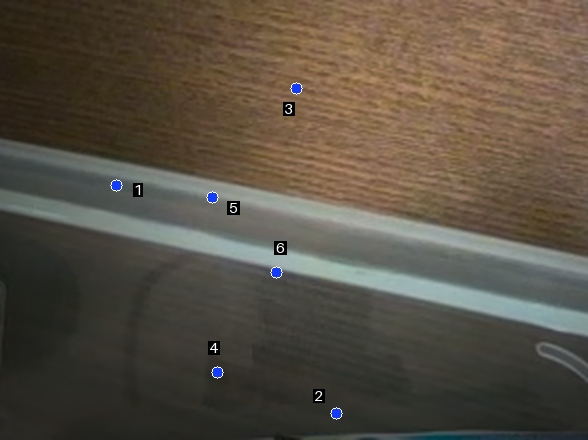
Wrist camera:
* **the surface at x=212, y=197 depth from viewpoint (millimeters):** 158
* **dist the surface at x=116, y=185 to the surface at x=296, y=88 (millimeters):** 47
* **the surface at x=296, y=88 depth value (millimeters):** 158
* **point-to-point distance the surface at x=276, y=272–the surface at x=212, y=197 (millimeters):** 22
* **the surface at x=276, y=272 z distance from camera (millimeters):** 158
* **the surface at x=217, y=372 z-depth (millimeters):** 158
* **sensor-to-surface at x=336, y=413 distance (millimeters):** 158
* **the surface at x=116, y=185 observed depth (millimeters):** 158
